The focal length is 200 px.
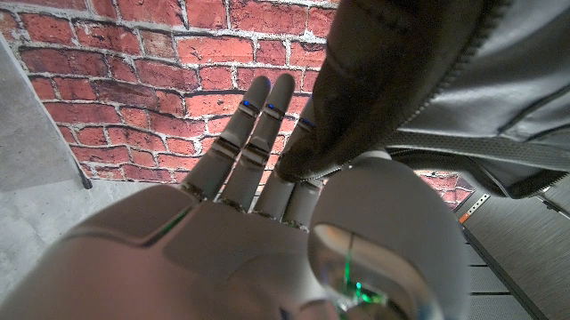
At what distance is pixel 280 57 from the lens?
552 mm

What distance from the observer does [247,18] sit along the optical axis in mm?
483

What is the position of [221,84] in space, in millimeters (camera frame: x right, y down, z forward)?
(-191, -218, 563)

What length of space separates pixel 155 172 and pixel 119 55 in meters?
0.36

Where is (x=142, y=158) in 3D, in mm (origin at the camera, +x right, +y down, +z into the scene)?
(-519, -27, 704)

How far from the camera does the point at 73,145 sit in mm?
661

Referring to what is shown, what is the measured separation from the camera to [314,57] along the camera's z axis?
563mm

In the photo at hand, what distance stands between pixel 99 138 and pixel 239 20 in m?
0.59

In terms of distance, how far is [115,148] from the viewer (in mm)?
683

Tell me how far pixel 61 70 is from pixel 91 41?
128 millimetres

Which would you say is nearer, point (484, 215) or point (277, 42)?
point (277, 42)

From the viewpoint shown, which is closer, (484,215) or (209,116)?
(209,116)

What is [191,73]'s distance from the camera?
0.53 meters

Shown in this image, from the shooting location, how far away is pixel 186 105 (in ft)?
1.89

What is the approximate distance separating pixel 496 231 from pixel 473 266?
332 mm

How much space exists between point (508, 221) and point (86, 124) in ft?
8.71

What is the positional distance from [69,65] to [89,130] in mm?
180

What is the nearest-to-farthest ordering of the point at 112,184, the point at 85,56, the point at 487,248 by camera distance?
the point at 85,56 → the point at 112,184 → the point at 487,248

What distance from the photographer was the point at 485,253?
1717 millimetres

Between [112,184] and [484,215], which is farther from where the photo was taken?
[484,215]

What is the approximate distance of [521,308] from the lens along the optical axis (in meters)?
1.47

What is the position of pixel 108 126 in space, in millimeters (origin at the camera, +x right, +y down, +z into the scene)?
(-587, -121, 644)

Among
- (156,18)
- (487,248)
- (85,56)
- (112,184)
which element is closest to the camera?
(156,18)
